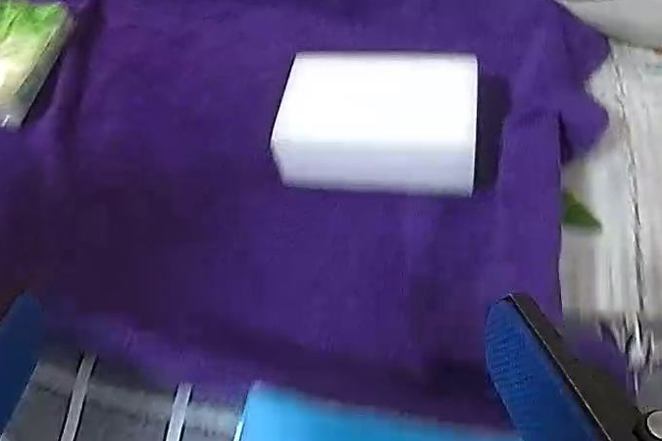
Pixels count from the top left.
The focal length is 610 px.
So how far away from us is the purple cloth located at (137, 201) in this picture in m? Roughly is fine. Roughly 0.27 metres
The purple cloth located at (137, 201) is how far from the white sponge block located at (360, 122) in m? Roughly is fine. Roughly 0.11 metres
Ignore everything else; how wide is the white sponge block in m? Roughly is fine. Roughly 0.08 metres
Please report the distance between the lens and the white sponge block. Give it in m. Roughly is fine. Roughly 0.23 metres
